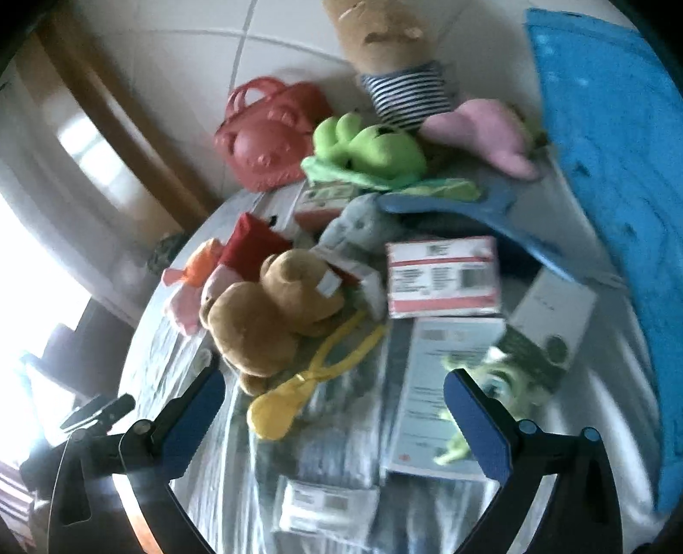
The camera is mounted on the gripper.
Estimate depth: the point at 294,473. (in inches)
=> 9.1 inches
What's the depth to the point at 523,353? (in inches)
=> 7.1 inches
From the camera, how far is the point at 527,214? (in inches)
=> 12.5 inches
